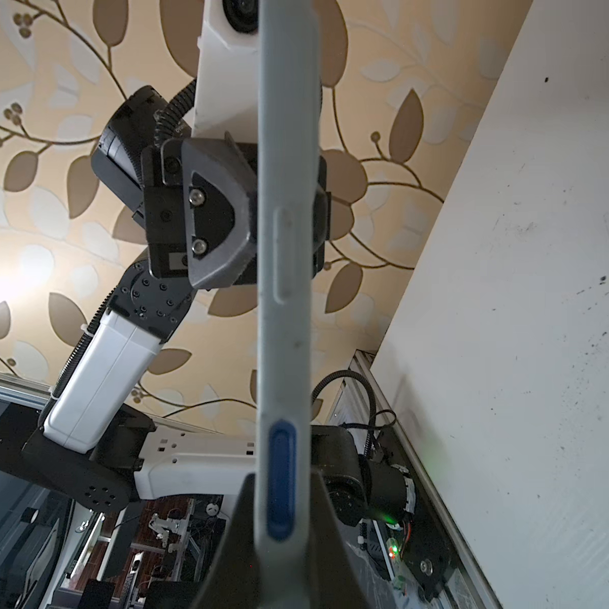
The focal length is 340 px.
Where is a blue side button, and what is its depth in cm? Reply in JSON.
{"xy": [280, 474], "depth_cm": 6.8}
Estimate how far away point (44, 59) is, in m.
0.531
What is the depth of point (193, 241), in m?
0.171
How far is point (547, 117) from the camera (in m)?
0.389
